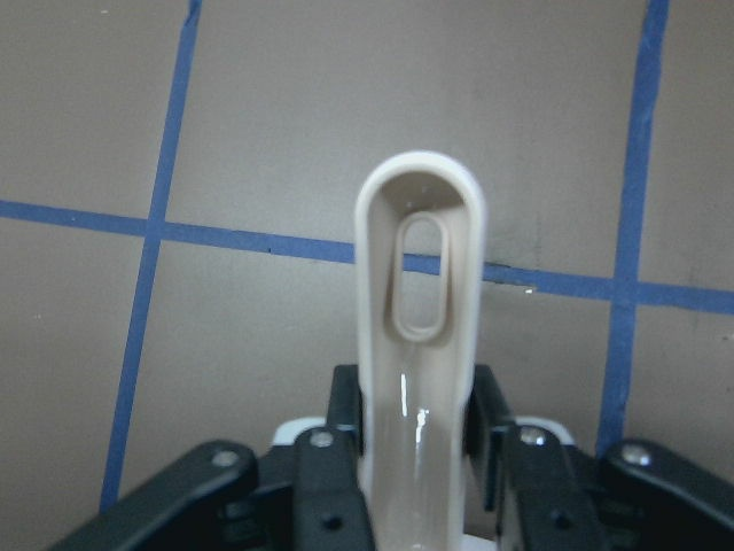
Question: I'm checking: the point at x=286, y=133 further than 580 mm from the camera?
A. Yes
B. No
Answer: B.

Question: Compared with the point at x=213, y=304, is the point at x=674, y=354 farther from the camera?
A. Yes
B. No
Answer: B.

Question: am i right that the point at x=6, y=462 is further from camera than the point at x=529, y=203
A. No
B. Yes
Answer: B.

Question: Estimate how far from the lens the point at x=170, y=371 is.
A. 182 mm
B. 279 mm
C. 78 mm
D. 119 mm
Answer: B.

